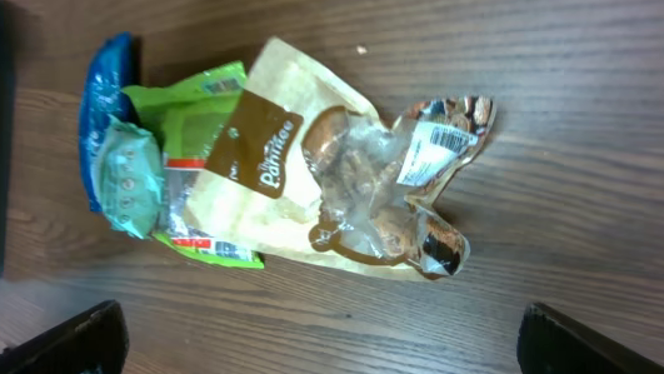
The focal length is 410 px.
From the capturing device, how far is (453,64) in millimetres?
290

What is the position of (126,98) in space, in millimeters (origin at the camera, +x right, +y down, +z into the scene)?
(-205, -89, 396)

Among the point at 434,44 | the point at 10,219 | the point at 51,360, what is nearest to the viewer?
the point at 51,360

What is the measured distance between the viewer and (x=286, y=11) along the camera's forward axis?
13.34 inches

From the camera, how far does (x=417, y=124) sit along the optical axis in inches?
10.83

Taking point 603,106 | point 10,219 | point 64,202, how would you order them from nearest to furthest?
point 603,106 → point 64,202 → point 10,219

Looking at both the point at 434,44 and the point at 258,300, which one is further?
the point at 258,300

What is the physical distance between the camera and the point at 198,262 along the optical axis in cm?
40.7

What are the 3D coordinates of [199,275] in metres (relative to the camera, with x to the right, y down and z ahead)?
(-0.134, 0.089, 0.408)

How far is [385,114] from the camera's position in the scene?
313 millimetres

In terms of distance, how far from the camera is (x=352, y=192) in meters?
0.292

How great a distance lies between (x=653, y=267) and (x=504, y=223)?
87 mm

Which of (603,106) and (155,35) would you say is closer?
(603,106)

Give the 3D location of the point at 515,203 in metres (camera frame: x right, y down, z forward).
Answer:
(0.127, 0.011, 0.283)

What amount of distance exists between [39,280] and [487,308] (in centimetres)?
54.9

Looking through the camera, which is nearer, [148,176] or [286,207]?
[286,207]

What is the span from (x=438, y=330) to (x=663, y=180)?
177 mm

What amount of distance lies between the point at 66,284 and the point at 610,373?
0.583 m

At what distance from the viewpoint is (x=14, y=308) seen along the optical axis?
1.817 feet

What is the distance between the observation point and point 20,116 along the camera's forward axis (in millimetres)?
512

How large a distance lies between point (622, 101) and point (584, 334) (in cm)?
23.5

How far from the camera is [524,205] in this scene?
0.921ft

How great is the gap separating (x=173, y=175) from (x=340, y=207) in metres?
0.165
